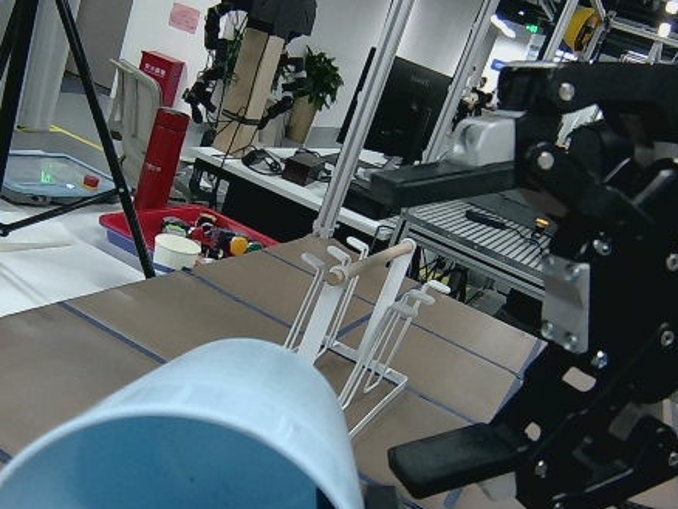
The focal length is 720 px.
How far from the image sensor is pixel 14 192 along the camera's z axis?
1.238 metres

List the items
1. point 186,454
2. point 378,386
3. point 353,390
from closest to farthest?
1. point 186,454
2. point 353,390
3. point 378,386

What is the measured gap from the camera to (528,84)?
21.3 cm

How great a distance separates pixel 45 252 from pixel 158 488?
1.017 m

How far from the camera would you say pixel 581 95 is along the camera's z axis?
0.701 feet

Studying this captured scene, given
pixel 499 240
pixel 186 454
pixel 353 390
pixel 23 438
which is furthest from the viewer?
pixel 499 240

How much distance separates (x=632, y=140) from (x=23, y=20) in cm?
92.6

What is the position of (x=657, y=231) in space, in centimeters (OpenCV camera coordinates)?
(10.1, -0.7, 23.2)

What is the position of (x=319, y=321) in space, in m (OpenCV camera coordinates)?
(-0.019, 0.065, 0.695)

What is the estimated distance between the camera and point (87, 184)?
1367mm

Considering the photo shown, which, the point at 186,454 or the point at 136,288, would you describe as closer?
the point at 186,454

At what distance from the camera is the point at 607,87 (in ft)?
0.713

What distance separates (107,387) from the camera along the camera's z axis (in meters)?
0.682

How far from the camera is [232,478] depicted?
0.196 meters

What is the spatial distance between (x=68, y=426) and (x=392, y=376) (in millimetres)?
812

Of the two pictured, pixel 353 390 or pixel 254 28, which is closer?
pixel 353 390

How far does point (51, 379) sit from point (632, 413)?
0.553 m

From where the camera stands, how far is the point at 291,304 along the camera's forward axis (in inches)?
41.55

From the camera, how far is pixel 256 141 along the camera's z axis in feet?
8.047

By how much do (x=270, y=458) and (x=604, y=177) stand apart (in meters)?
0.140

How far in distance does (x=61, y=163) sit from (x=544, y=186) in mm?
1419

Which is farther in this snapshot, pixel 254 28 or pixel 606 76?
pixel 254 28

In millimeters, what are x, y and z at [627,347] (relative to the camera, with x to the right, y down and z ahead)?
(95, 31, 239)
